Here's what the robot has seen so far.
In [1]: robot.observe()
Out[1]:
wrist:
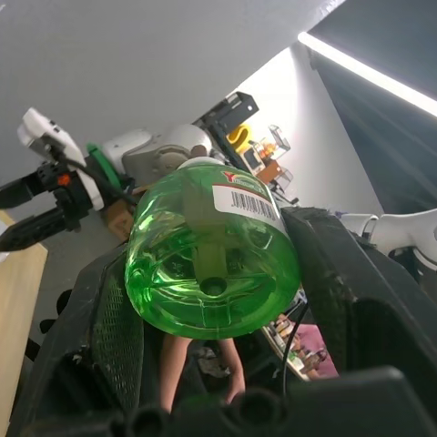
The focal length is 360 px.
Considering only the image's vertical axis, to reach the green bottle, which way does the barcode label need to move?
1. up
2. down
2
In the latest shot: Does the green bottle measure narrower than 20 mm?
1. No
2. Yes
1
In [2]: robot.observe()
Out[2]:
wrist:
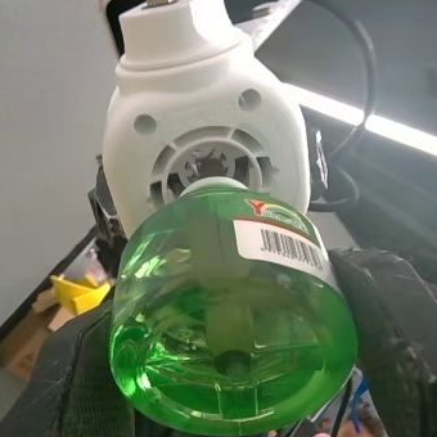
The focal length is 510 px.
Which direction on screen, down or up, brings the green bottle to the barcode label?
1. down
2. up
2
